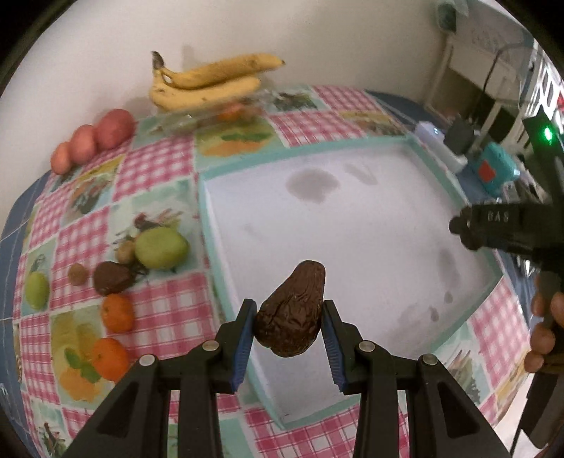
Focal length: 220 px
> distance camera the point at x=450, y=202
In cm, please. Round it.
21 centimeters.
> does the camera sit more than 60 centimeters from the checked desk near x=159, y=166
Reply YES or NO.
NO.
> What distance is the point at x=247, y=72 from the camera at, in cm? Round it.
24 centimeters.
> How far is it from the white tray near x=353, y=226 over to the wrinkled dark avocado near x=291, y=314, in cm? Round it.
13 centimeters.
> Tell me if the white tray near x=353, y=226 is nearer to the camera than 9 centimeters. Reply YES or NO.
NO.
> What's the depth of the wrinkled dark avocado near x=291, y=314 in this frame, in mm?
94 millimeters.
